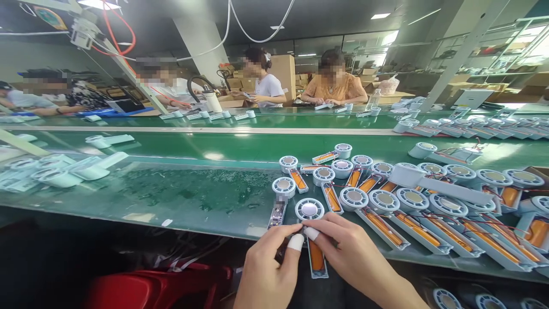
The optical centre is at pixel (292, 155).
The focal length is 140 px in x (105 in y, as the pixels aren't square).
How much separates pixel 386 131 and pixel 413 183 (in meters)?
0.54

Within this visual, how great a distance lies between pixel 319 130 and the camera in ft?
3.12

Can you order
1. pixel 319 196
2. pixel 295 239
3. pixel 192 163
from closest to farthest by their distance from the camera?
pixel 295 239 < pixel 319 196 < pixel 192 163

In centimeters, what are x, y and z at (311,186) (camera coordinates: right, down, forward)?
(5.7, 12.6, 40.9)

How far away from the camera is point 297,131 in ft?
3.72

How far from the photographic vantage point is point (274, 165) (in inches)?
19.14

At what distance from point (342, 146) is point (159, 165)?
727 mm

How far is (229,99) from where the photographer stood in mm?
1935

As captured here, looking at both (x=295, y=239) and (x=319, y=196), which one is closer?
(x=295, y=239)

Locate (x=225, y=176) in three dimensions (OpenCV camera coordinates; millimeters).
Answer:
(-227, 97, 458)

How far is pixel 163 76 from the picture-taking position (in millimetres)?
1520

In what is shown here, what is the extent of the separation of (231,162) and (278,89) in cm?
117.9

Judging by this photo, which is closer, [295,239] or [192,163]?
[295,239]

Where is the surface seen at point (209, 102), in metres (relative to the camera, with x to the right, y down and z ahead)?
(-0.729, -0.595, 1.185)

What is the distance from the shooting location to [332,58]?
873 millimetres

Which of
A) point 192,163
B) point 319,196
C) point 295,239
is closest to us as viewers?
point 295,239

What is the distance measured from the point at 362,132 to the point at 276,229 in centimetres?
81.9

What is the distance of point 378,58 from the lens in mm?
7193

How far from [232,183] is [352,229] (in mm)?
363

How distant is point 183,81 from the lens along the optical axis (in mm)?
1645

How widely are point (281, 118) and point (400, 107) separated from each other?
3.729 feet

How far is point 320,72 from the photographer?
1.05 meters
